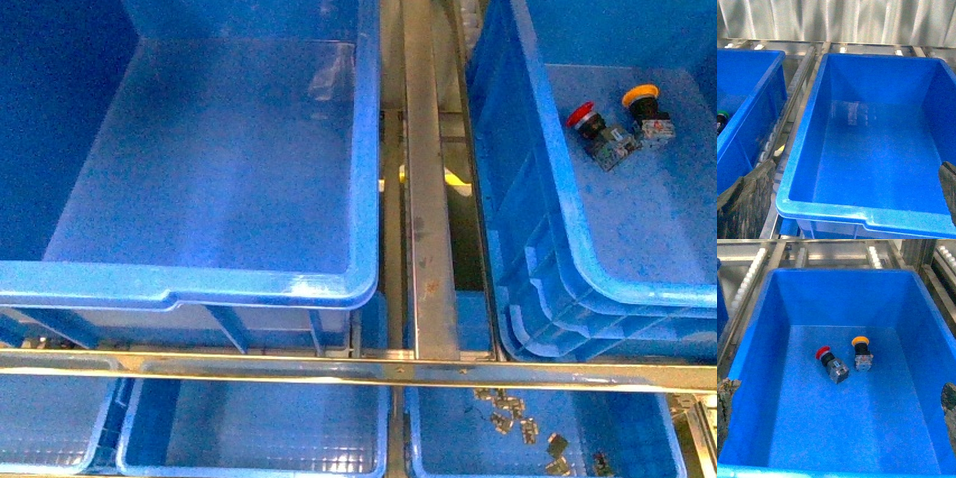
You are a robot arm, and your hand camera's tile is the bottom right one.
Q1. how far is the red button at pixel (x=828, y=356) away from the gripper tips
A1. ~17.5 inches

